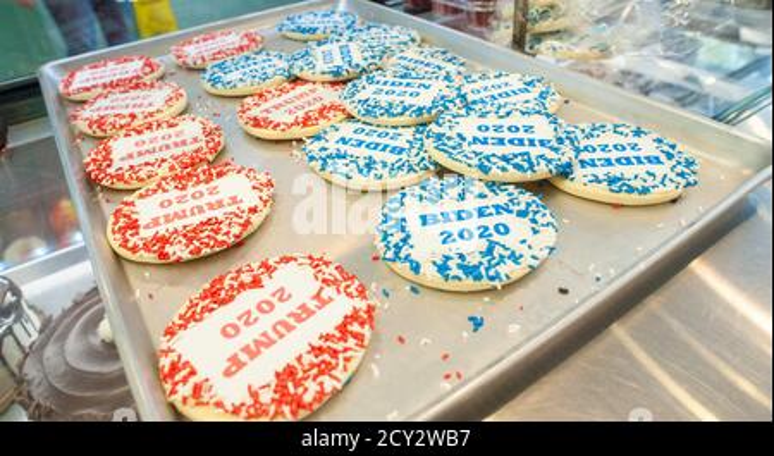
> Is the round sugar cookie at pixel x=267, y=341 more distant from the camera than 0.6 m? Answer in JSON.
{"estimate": false}
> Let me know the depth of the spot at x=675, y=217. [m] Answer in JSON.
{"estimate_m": 0.389}
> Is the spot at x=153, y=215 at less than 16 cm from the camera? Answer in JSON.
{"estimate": false}
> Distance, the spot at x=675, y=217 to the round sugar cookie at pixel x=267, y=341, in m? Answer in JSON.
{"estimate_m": 0.218}
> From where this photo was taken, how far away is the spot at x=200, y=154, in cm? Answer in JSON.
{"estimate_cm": 46.3}
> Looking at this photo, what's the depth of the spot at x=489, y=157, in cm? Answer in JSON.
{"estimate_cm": 42.3}
